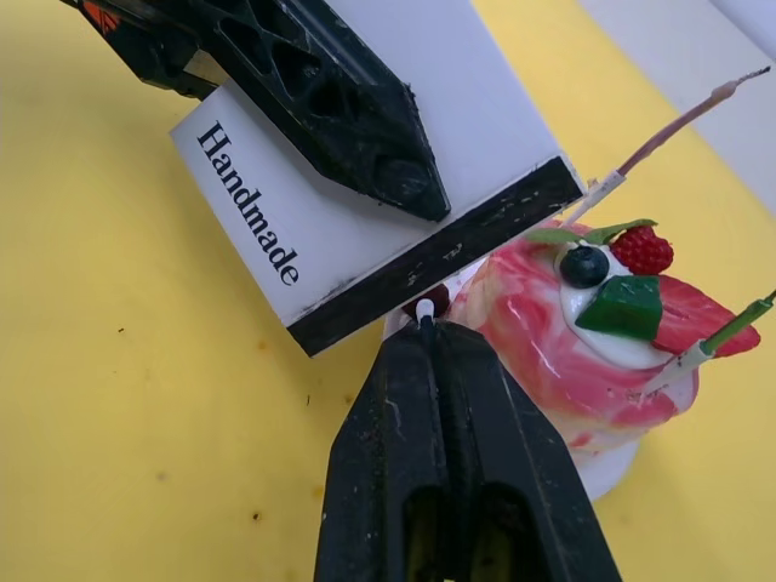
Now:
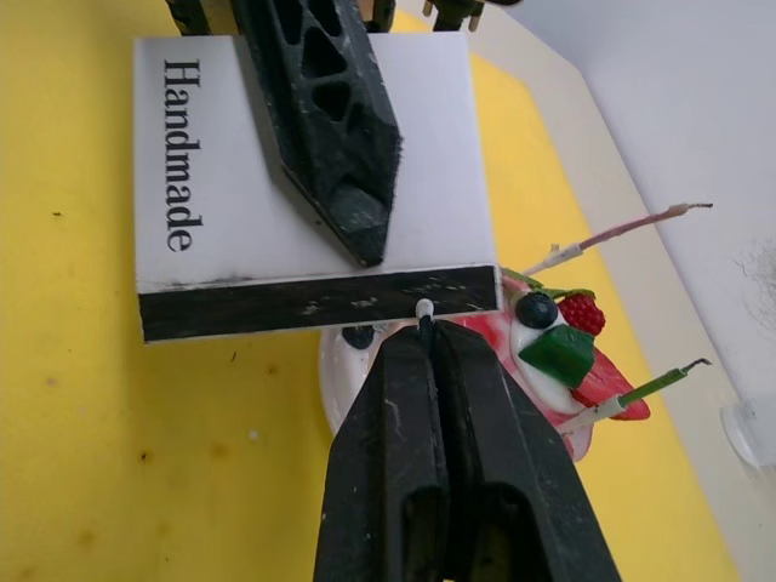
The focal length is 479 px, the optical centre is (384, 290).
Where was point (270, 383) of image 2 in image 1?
hidden
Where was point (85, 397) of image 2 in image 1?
[191, 480]
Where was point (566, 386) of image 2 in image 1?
[641, 340]
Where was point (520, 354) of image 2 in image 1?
[577, 321]
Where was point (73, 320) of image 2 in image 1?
[161, 417]
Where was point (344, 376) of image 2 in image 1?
hidden
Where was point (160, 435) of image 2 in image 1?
[263, 494]
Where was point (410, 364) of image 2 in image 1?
on the gripper
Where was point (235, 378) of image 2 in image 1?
[316, 420]
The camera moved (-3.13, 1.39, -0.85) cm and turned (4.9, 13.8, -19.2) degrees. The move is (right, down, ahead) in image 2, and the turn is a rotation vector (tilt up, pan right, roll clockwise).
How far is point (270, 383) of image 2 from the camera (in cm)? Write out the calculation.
In image 1: hidden, so can't triangulate
Depth ≈ 18.3 cm
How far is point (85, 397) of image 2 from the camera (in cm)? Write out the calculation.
In image 1: (191, 480)
Lens distortion: small
Corrected for the turn = (191, 480) rotated by (-4.9, -13.8, 19.2) degrees = (-44, 452)
Shift in x = -44 - 85 = -129 px
Pixels from centre = -44 - 384 = -428 px
Depth = (focal length × move right - pixels from centre × move ahead) / shift = (479 × (-3.13) - (-428) × (-0.85)) / (-129) = (-1499.27 - 363.8) / (-129) = -1863.07 / (-129) = 14.4 cm
